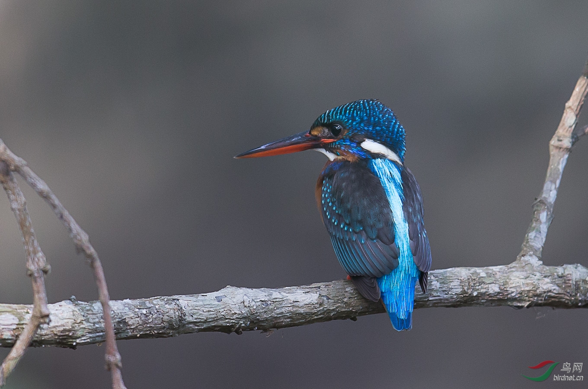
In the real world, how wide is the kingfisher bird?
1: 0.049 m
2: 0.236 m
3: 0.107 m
1

